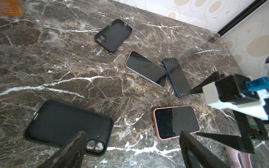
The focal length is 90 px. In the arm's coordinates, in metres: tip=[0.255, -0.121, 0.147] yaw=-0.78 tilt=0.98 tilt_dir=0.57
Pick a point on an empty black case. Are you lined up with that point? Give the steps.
Empty black case: pixel (68, 126)
Where the gripper would land if it went straight down: (113, 137)
Offset right in the image ≈ -0.093 m
Offset up in the image ≈ 0.020 m
Image right, in the arm's axes = (cos(yaw), sin(yaw)) = (cos(-0.78), sin(-0.78)) = (0.711, -0.703)
Image up, in the arm's axes = (-sin(yaw), cos(yaw)) = (0.703, 0.711)
Move = offset right × image right + offset up × image up = -0.093 × (0.711, -0.703) + 0.020 × (0.703, 0.711) = (-0.052, 0.080) m
Target = tip + move = (0.255, -0.121) + (-0.052, 0.080) = (0.203, -0.041) m
Length of the move = √((-0.052)² + 0.080²) = 0.095 m
Lined up (within 0.02 m)? 0.095 ≥ 0.02, so no
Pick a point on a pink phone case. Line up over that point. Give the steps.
Pink phone case: pixel (176, 122)
Where the gripper would land if it went straight down: (113, 137)
Offset right in the image ≈ 0.174 m
Offset up in the image ≈ 0.033 m
Image right, in the arm's axes = (cos(yaw), sin(yaw)) = (cos(-0.78), sin(-0.78)) = (0.711, -0.703)
Image up, in the arm's axes = (-sin(yaw), cos(yaw)) = (0.703, 0.711)
Move = offset right × image right + offset up × image up = 0.174 × (0.711, -0.703) + 0.033 × (0.703, 0.711) = (0.147, -0.099) m
Target = tip + move = (0.255, -0.121) + (0.147, -0.099) = (0.402, -0.220) m
Length of the move = √(0.147² + (-0.099)²) = 0.177 m
Lined up already (within 0.02 m)? 0.177 ≥ 0.02, so no
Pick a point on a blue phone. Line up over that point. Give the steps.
Blue phone: pixel (177, 77)
Where the gripper would land if it went straight down: (113, 137)
Offset right in the image ≈ 0.210 m
Offset up in the image ≈ 0.176 m
Image right, in the arm's axes = (cos(yaw), sin(yaw)) = (cos(-0.78), sin(-0.78)) = (0.711, -0.703)
Image up, in the arm's axes = (-sin(yaw), cos(yaw)) = (0.703, 0.711)
Move = offset right × image right + offset up × image up = 0.210 × (0.711, -0.703) + 0.176 × (0.703, 0.711) = (0.273, -0.022) m
Target = tip + move = (0.255, -0.121) + (0.273, -0.022) = (0.528, -0.143) m
Length of the move = √(0.273² + (-0.022)²) = 0.274 m
Lined up already (within 0.02 m)? 0.274 ≥ 0.02, so no
